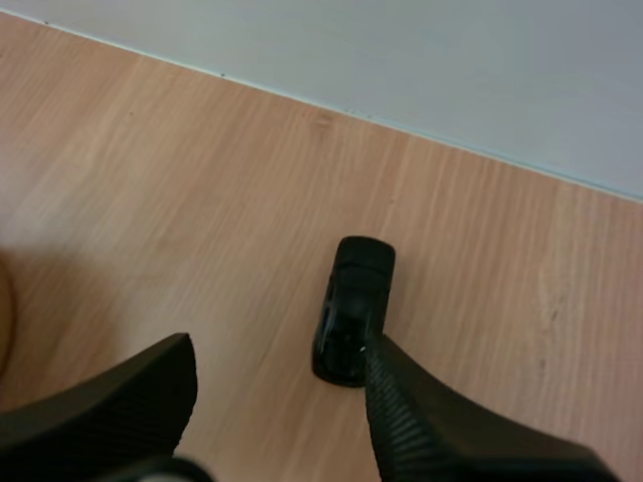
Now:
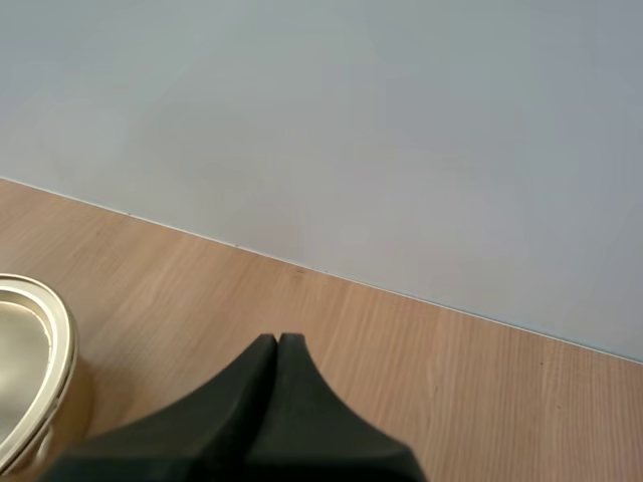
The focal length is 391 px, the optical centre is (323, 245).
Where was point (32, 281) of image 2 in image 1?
out of view
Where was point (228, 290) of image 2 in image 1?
[212, 148]
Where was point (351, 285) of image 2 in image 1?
[410, 141]
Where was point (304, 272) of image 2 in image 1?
[334, 119]
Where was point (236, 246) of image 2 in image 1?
[222, 76]
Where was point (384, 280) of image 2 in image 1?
[470, 132]
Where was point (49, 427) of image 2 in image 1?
out of view
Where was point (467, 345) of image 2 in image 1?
[605, 244]
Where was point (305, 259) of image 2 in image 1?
[336, 96]
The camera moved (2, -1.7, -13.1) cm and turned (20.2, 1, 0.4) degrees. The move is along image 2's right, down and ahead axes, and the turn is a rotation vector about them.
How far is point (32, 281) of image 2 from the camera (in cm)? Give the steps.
Same point in image 1: out of view, so can't triangulate
Depth ≈ 27.5 cm
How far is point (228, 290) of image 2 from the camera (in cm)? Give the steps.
Same point in image 1: (212, 148)
Lens distortion: small
Corrected for the turn = (212, 148) rotated by (-20.2, -1, -0.4) degrees = (207, 289)
Parallax in x = 207 - 228 = -21 px
Pixels from centre = 207 - 323 = -116 px
Depth = (focal length * move right - pixels from centre * move ahead) / parallax = (391 * 2 - (-116) * (-13.1)) / (-21) = (782 - 1519.6) / (-21) = -737.6 / (-21) = 35.1 cm
